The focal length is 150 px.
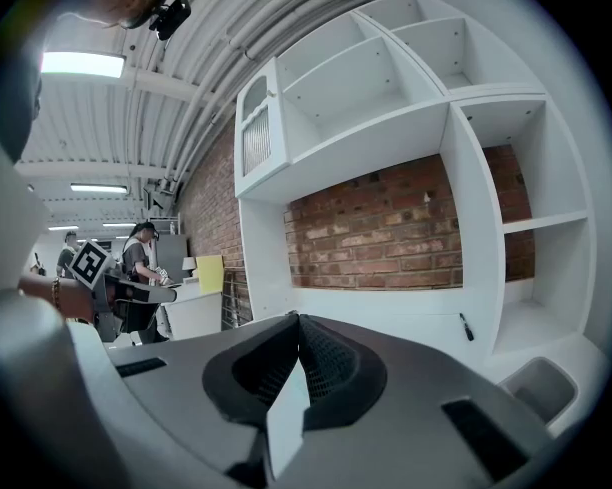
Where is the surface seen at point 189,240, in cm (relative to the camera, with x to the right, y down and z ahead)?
(-193.9, -6.0, 214.2)

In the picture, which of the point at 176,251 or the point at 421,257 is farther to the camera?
the point at 176,251

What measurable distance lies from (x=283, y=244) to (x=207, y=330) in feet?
3.512

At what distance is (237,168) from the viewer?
0.551 m

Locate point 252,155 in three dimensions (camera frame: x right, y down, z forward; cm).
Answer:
(-19.9, -33.4, 49.9)

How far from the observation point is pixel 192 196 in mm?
1981

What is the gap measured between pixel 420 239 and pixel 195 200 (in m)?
2.550

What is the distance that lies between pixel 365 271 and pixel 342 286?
0.422ft

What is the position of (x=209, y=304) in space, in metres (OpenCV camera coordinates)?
(-0.823, 0.520, 1.117)

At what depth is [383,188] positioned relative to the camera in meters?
0.533

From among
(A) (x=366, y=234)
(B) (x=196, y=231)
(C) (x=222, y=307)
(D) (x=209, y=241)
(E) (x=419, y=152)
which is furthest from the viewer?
(B) (x=196, y=231)

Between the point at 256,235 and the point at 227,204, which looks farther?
the point at 227,204

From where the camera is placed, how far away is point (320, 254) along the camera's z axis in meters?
0.722

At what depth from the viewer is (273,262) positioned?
669 mm

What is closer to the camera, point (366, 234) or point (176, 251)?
point (366, 234)

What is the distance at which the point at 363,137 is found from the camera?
0.985 feet

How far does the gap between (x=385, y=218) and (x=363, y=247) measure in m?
0.144

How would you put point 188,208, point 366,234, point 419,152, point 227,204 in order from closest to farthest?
point 419,152, point 366,234, point 227,204, point 188,208

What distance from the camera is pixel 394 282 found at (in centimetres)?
53.1

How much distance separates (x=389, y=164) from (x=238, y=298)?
1.359 m

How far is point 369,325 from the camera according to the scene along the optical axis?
424mm

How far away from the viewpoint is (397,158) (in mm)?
396

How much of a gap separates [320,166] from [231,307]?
1.245 m
